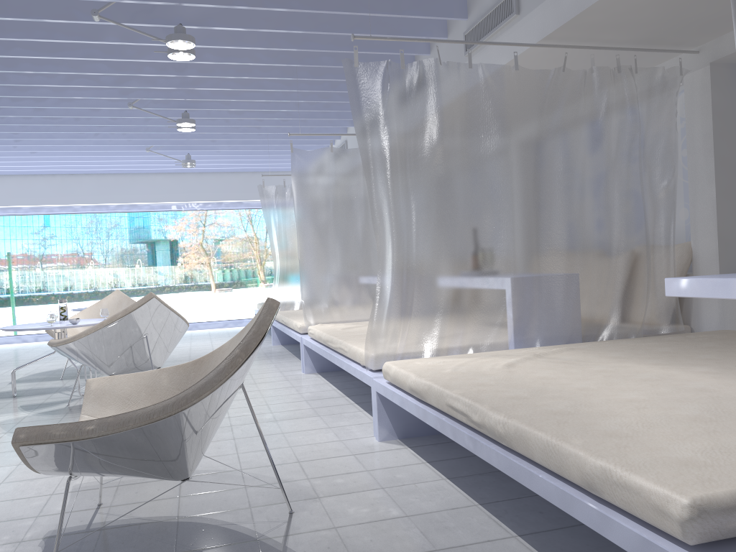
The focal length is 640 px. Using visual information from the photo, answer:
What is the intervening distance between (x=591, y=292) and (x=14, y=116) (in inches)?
217

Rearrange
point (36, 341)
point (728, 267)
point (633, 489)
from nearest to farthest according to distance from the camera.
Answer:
point (633, 489) < point (728, 267) < point (36, 341)

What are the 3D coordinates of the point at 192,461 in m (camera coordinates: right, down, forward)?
(-0.54, 0.57, 1.95)

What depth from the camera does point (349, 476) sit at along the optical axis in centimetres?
260

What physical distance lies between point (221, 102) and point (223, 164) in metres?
3.16

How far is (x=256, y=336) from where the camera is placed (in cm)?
205

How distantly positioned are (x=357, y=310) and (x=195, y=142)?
3692mm

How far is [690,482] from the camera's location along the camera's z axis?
122 centimetres

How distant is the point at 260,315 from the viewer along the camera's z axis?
6.99 ft

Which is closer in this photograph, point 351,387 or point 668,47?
point 668,47

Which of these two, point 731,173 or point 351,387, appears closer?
point 731,173

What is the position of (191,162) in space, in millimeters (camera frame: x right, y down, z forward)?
(-2165, -1398, 7820)

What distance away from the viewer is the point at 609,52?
364cm

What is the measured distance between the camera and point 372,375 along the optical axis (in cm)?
320

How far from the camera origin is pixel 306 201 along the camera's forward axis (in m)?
5.25

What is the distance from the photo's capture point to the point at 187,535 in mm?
2088

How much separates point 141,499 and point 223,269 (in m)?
9.49

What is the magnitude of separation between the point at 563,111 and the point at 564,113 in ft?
0.05

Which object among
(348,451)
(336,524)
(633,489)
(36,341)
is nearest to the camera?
(633,489)

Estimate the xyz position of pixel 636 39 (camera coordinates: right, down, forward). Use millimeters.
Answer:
(1458, -1282, 3462)

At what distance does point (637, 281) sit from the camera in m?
3.50

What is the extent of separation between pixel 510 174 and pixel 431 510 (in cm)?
179

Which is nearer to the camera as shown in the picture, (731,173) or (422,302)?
(422,302)
